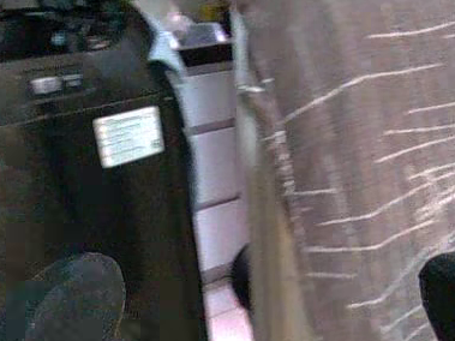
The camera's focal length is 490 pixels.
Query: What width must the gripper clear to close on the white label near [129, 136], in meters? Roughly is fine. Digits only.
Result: 0.05
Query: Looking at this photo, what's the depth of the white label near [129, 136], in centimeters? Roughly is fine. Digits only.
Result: 47
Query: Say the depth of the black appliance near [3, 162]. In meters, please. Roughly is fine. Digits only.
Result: 0.41
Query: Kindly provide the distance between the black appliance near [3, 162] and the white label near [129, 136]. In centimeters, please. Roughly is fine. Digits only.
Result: 12
